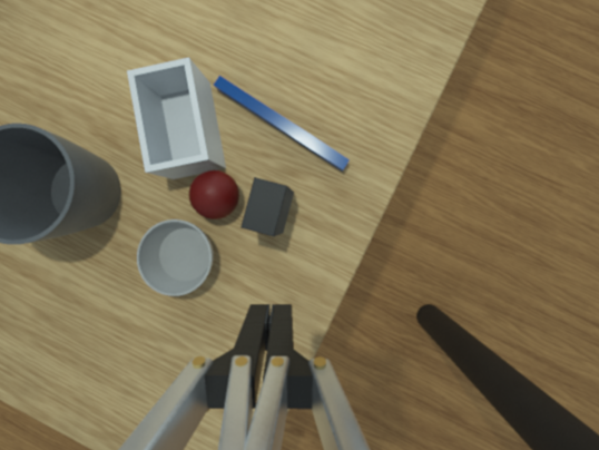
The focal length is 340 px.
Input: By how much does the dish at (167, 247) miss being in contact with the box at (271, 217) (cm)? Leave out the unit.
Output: 5.0
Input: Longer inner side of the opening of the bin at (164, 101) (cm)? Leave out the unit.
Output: 9.7
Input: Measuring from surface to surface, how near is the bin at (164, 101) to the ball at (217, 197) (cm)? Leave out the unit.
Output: 0.5
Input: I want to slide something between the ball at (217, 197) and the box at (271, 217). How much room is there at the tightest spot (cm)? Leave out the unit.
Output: 2.3
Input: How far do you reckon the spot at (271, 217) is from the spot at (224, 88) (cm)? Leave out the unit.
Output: 18.0
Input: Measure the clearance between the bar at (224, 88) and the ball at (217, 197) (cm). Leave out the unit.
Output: 7.9
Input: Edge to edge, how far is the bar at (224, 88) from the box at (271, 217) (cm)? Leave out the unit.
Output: 5.3
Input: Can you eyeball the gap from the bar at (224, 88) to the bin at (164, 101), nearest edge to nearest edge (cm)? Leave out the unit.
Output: 0.8
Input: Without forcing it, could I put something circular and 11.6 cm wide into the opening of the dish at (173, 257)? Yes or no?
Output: no
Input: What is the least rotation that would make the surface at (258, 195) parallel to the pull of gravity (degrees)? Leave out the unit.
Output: 90
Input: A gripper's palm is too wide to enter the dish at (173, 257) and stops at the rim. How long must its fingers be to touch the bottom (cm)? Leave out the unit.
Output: 3.1
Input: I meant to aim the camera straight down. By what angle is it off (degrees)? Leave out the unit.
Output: 4
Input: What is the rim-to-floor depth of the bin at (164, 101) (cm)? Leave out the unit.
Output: 6.1
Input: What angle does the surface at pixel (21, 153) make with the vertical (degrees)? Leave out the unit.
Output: 7
